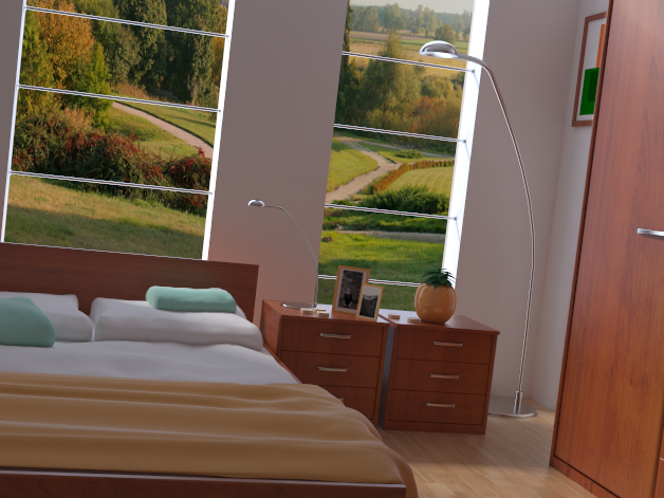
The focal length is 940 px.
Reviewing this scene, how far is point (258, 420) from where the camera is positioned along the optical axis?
2364 millimetres

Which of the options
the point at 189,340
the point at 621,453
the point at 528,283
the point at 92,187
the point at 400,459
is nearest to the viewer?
the point at 400,459

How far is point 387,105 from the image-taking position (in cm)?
628

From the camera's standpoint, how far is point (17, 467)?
1950 mm

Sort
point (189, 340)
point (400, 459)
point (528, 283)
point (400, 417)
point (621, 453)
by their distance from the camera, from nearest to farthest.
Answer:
point (400, 459) → point (621, 453) → point (189, 340) → point (400, 417) → point (528, 283)

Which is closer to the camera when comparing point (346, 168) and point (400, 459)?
point (400, 459)

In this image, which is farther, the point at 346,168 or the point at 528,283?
the point at 346,168

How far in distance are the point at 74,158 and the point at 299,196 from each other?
2319 millimetres

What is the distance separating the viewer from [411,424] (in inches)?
148

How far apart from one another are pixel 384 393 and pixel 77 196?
3.07m

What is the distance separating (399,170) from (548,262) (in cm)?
190

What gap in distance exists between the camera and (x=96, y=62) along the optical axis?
19.6 ft

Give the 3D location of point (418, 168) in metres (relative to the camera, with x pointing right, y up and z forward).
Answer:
(0.58, 0.54, 6.31)

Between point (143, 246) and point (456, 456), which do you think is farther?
point (143, 246)

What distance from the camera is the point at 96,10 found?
5926 millimetres

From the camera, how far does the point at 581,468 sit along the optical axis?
131 inches

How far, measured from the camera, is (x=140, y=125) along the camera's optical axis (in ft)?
20.0

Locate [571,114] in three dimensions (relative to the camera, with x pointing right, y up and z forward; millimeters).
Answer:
(1141, 642, 4513)

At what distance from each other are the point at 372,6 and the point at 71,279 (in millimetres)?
3275

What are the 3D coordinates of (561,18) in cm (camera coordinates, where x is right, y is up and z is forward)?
(110, 110, 451)

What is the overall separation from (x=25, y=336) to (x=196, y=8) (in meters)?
3.60

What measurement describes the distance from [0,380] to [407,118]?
4251 mm

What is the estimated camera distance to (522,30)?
14.6ft
